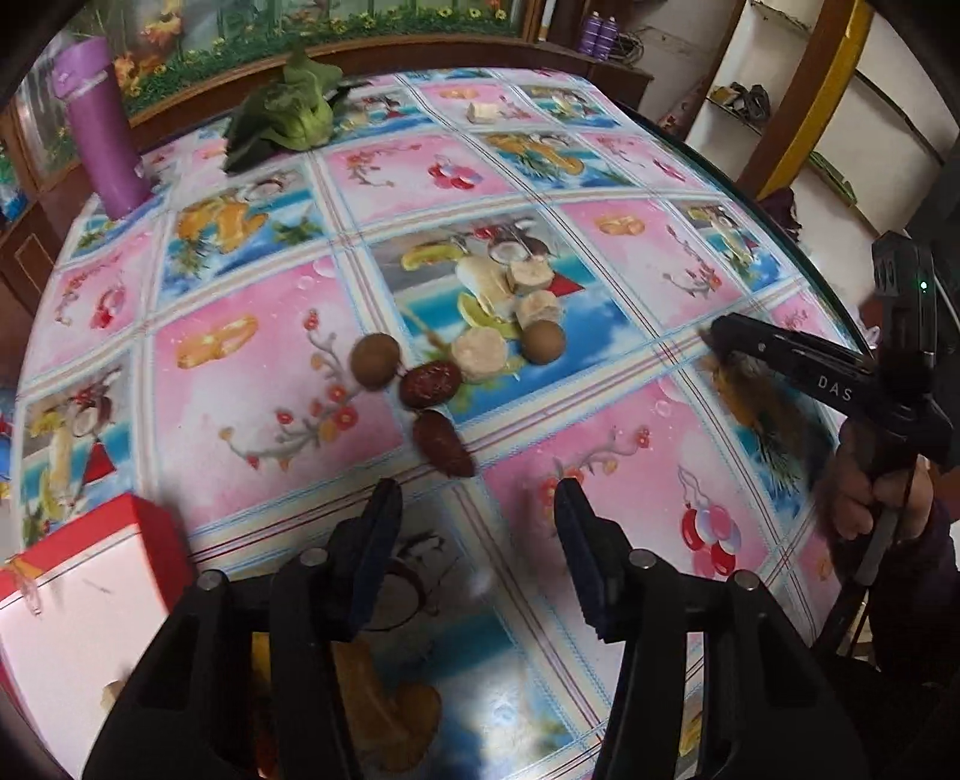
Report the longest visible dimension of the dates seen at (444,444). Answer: approx. 3 cm
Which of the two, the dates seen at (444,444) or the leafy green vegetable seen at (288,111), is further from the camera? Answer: the leafy green vegetable
